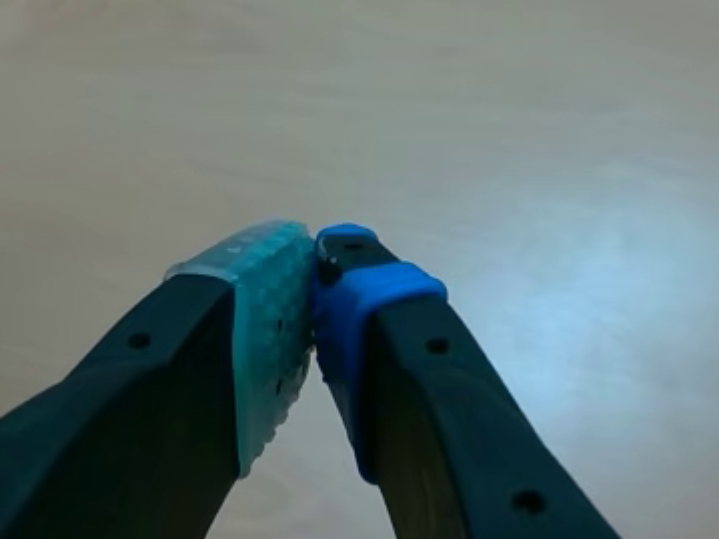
As seen in the photo, which lies farther from the camera: the point at (x=473, y=171) or the point at (x=77, y=463)? Answer: the point at (x=473, y=171)
How far does the camera sit from the point at (x=311, y=31) in centimeters? Answer: ~44.3 centimetres
Distance, the point at (x=77, y=463) to the point at (x=535, y=337) in centimeters? Answer: ~31.0 centimetres
What is the depth value of the point at (x=229, y=261) in centimeters? Answer: ~10.6 centimetres
Quick one: depth of the point at (x=535, y=337) in centimeters? Answer: ~36.0 centimetres
Estimate how far the point at (x=229, y=261) lies from the point at (x=311, y=31) in the physical scene. (Unit: centimeters) Answer: ~36.3 centimetres
camera to the point at (x=429, y=335) distance pls
(Unit: centimeters) Answer: ~9.3 centimetres
I'd like the distance from the camera to the point at (x=623, y=163). (Unit: centimeters) Answer: ~40.5 centimetres
